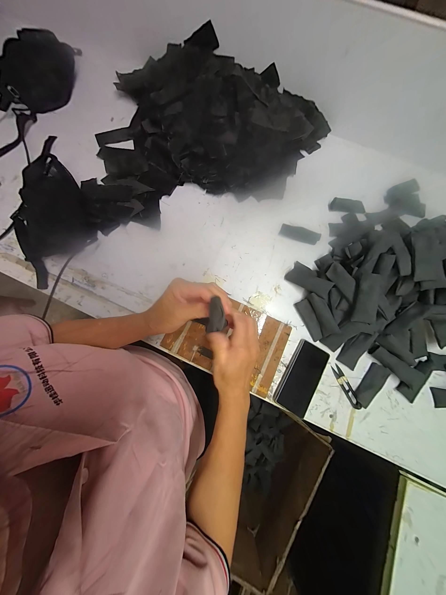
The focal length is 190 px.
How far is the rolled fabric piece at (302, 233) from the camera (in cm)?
51.9
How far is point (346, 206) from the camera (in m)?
0.548
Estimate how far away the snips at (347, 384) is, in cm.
43.1
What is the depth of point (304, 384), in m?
0.426
